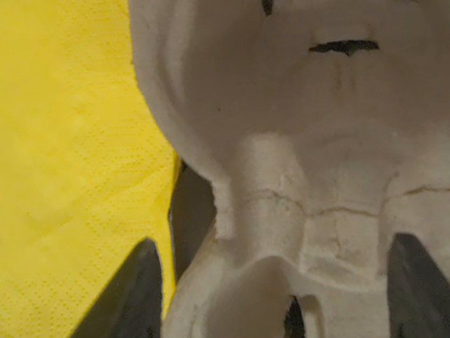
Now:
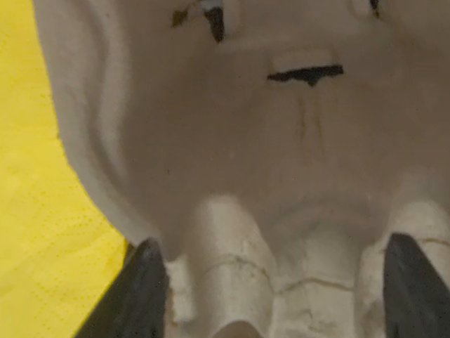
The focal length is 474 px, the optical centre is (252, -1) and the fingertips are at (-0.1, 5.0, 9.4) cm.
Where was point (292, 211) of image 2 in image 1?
[327, 142]
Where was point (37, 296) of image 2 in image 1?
[92, 228]
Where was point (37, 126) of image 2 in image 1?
[102, 71]
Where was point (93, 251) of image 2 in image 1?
[144, 188]
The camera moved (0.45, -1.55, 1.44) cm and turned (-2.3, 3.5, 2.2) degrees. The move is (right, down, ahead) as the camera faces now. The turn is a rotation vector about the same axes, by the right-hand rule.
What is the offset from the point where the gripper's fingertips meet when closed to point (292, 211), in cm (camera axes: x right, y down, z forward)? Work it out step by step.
Same point in image 1: (327, 142)
Lens distortion: small
With the camera's turn undone = (327, 142) rotated by (2.3, -3.5, -2.2) degrees = (302, 118)
Disparity in y = 118 - 211 = -93 px
Pixels from centre = 118 - (-1) = 119 px
Depth = (focal length * move down - pixels from centre * move ahead) / disparity = (474 * (-1.55) - 119 * 1.44) / (-93) = (-734.7 - 171.36) / (-93) = -906.06 / (-93) = 9.7 cm
Right of the camera ≈ 0.8 cm
Down from the camera ≈ 4.1 cm
Offset = (right, down, depth) - fingertips = (0.8, 4.1, 9.7) - (-0.1, 5.0, 9.4) = (0.9, -0.9, 0.3) cm
If I closed now, would that point be between the fingertips? maybe
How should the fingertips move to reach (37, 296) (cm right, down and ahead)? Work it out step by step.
Same point in image 1: (92, 228)
Lens distortion: small
With the camera's turn undone = (92, 228) rotated by (2.3, -3.5, -2.2) degrees = (71, 216)
Disparity in y = 216 - 296 = -80 px
Pixels from centre = 216 - (-1) = 217 px
Depth = (focal length * move down - pixels from centre * move ahead) / disparity = (474 * (-1.55) - 217 * 1.44) / (-80) = (-734.7 - 312.48) / (-80) = -1047.18 / (-80) = 13.1 cm
Right of the camera ≈ -6.0 cm
Down from the camera ≈ 7.7 cm
Offset = (right, down, depth) - fingertips = (-6.0, 7.7, 13.1) - (-0.1, 5.0, 9.4) = (-5.9, 2.7, 3.7) cm
If I closed now, would that point be between the fingertips? no
